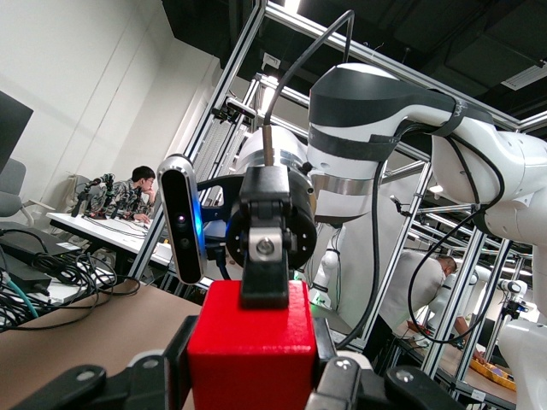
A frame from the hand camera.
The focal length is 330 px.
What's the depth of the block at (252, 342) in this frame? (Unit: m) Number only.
0.122

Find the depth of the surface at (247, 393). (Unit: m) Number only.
0.124

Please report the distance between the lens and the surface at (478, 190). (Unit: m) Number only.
0.445

